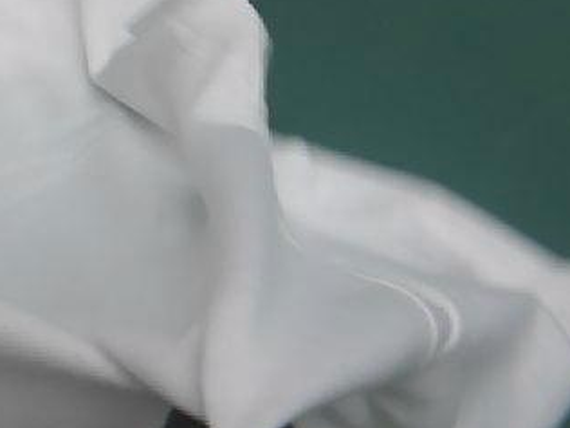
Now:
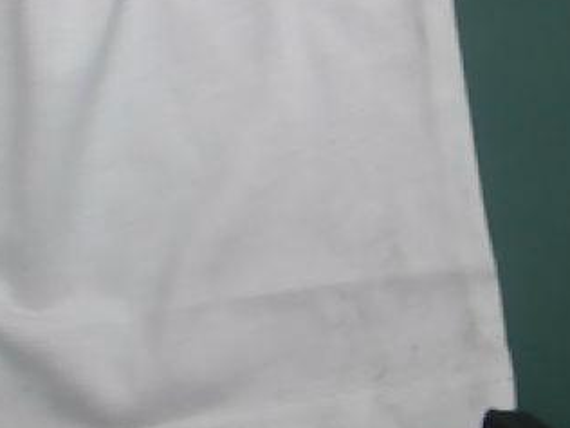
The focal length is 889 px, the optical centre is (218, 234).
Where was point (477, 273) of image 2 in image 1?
out of view
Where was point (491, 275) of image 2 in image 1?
out of view
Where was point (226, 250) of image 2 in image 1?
out of view
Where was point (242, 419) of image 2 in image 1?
out of view
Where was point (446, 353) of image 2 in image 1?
out of view
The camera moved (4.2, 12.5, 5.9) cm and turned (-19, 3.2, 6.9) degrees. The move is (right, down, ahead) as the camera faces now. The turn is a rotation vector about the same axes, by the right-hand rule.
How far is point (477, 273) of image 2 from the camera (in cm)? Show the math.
Match in image 1: out of view, so can't triangulate
Depth by eye ≈ 26.2 cm
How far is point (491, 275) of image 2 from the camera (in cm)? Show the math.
Match in image 1: out of view, so can't triangulate
Depth by eye ≈ 26.2 cm
